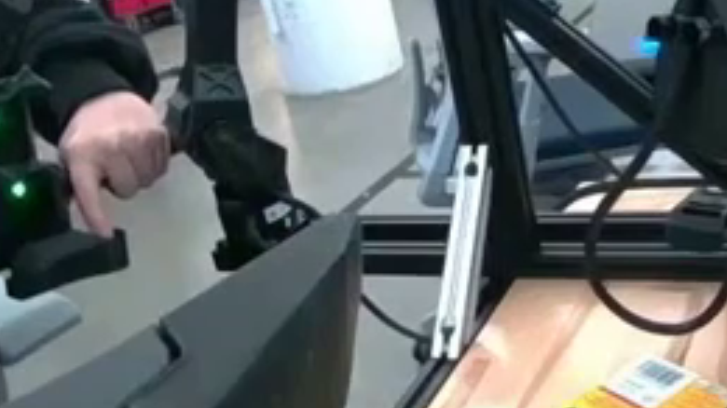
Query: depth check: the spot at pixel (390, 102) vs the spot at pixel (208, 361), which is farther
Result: the spot at pixel (390, 102)
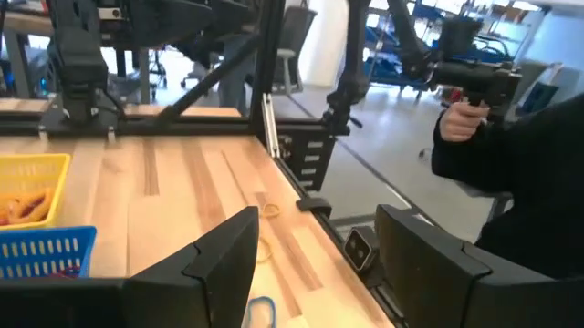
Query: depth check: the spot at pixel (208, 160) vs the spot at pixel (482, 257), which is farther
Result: the spot at pixel (208, 160)
